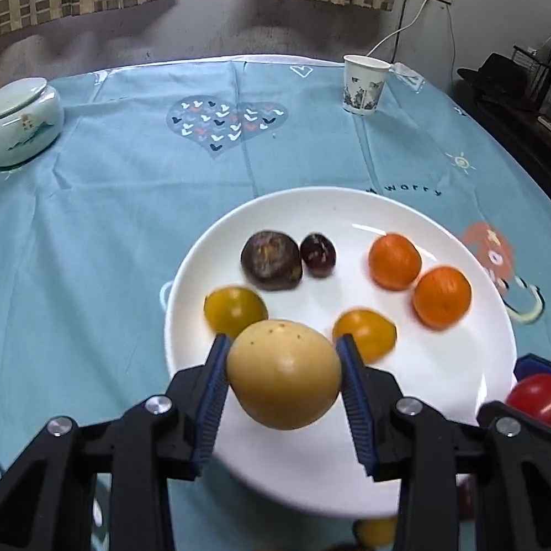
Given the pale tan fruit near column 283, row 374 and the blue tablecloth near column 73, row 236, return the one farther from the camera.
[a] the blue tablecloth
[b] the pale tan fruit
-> a
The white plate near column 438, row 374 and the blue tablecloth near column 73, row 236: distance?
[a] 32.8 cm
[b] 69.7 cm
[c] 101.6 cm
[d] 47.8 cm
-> a
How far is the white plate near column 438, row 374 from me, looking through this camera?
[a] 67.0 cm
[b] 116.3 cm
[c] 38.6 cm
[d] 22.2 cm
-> d
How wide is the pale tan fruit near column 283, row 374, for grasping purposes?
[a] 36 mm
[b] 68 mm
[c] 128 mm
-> a
